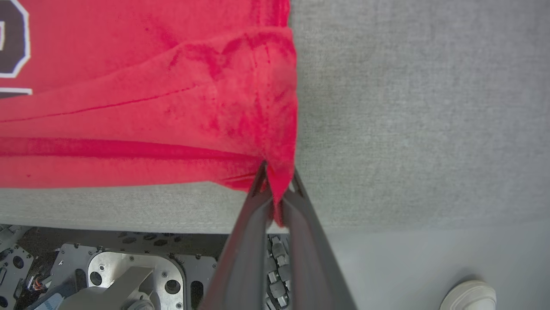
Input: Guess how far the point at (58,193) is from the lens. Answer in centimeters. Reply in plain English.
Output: The estimated depth of the point at (58,193) from the camera is 13.5 cm.
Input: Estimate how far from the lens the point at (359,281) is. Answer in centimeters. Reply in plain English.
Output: The distance from the camera to the point at (359,281) is 49.9 cm.
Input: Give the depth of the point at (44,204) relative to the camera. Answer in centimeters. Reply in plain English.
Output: The point at (44,204) appears at a camera distance of 13.9 cm.
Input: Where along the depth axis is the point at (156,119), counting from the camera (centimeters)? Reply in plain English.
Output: The point at (156,119) appears at a camera distance of 11.5 cm.
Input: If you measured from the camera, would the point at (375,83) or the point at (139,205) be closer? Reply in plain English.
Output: Checking the point at (375,83) against the point at (139,205), the one with less depth is the point at (375,83).
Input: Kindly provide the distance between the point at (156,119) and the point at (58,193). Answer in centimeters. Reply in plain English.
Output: Straight-line distance, the point at (156,119) to the point at (58,193): 9.4 cm.
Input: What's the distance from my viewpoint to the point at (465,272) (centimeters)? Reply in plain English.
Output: From the lens, the point at (465,272) is about 48.3 cm away.
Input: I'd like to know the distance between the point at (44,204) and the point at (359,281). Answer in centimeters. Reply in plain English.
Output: The direct distance between the point at (44,204) and the point at (359,281) works out to 58.3 cm.
